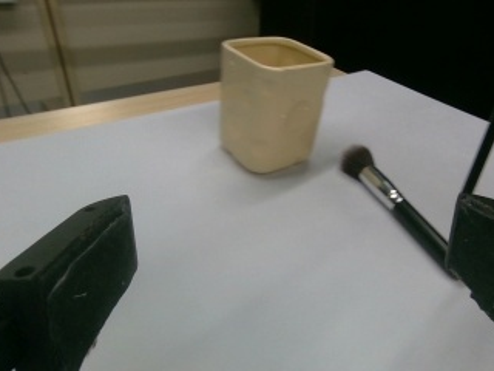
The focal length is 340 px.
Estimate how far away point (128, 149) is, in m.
0.343
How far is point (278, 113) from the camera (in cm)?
28.5
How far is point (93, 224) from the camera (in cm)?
7.4
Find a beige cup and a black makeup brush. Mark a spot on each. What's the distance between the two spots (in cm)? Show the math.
Beige cup: pixel (275, 70), depth: about 26.1 cm
Black makeup brush: pixel (358, 167), depth: about 33.4 cm
Difference in the image plane: about 11.3 cm
Depth difference = 33.4 - 26.1 = 7.3 cm
Total distance = sqrt(difference in the image plane^2 + depth difference^2) = sqrt(11.3^2 + 7.3^2) = 13.5 cm
